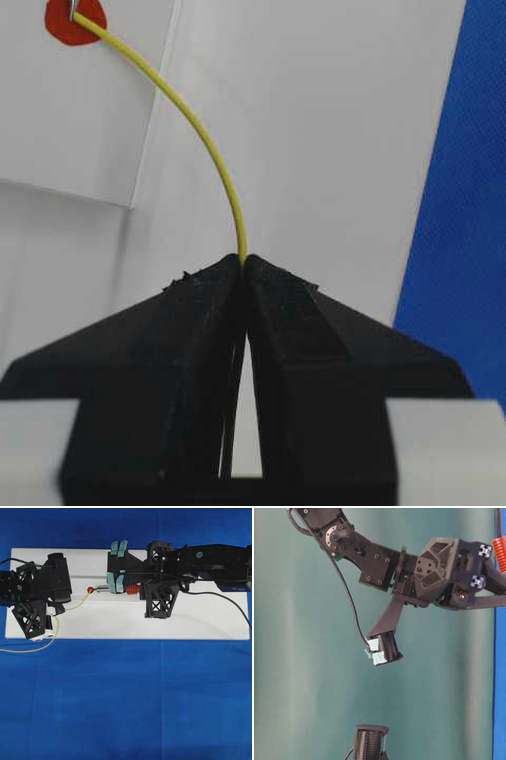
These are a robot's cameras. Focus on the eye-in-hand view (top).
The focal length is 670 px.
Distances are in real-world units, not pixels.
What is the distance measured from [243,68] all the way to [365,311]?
0.087 metres

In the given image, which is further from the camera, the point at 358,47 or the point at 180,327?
the point at 358,47

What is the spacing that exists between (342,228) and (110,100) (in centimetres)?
8.3

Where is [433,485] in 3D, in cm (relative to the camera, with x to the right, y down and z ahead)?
(1.7, 2.2, 6.3)

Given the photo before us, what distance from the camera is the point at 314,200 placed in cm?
21.6

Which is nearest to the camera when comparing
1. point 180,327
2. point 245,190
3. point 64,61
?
point 180,327

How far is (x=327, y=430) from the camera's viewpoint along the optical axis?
0.068 m

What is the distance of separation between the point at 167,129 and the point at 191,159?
0.040 feet

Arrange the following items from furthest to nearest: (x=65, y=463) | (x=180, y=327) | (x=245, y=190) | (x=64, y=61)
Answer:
(x=245, y=190) → (x=64, y=61) → (x=180, y=327) → (x=65, y=463)

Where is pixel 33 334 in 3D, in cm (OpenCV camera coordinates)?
(-6.9, 2.6, 21.0)

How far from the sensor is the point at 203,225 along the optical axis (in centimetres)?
21.3

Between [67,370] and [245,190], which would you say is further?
[245,190]

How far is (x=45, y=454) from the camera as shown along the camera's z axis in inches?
2.49

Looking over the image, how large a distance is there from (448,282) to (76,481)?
0.613ft

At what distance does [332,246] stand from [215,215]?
39mm

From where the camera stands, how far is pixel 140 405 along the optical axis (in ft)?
0.226

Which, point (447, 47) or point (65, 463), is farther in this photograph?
point (447, 47)

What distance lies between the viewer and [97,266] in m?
0.211

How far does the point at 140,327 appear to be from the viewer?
0.093 metres

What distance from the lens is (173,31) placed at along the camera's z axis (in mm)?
194

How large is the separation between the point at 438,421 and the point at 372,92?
0.164 meters

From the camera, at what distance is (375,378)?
0.245 feet

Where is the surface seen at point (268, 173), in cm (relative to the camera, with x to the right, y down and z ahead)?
(0.5, -2.5, 21.4)
